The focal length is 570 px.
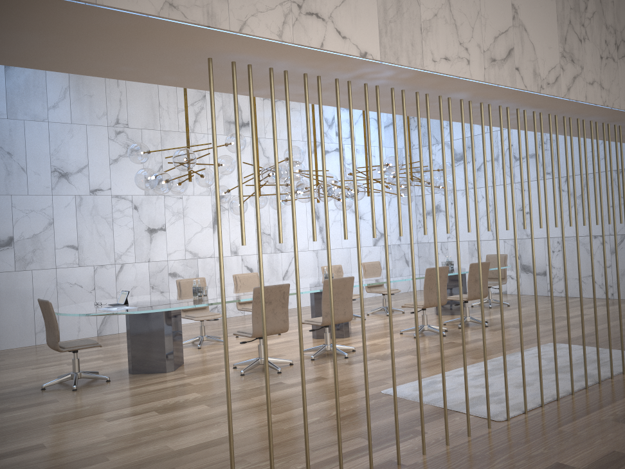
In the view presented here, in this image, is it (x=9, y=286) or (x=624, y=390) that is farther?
(x=9, y=286)

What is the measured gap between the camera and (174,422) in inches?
190

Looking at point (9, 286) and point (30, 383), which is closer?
point (30, 383)

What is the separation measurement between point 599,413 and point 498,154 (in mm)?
9465

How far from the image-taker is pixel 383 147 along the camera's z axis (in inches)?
572

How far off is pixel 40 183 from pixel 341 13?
26.3ft

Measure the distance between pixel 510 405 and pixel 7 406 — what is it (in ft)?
15.7

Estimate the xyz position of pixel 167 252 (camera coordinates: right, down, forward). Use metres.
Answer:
(-2.78, 0.34, 10.91)

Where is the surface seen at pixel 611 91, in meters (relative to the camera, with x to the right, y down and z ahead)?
(2.66, -1.27, 5.07)

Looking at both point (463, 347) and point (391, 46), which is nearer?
point (391, 46)

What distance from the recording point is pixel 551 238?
12127 mm

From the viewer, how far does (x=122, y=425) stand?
4827 millimetres

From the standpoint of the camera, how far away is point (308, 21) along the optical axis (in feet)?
9.94

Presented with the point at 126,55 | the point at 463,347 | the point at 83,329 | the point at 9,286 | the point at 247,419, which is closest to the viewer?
the point at 126,55

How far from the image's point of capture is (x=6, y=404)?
5725mm

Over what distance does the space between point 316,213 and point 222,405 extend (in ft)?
26.8

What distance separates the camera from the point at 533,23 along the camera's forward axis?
4.35 meters

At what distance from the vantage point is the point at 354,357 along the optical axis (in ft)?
23.2

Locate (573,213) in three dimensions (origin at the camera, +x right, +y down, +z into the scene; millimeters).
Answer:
(5362, -423, 11732)

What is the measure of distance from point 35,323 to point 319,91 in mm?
7986

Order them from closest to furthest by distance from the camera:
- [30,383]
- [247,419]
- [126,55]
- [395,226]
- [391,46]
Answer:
[126,55], [391,46], [247,419], [30,383], [395,226]

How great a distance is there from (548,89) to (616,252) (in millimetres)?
2057

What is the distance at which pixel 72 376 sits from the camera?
21.2ft
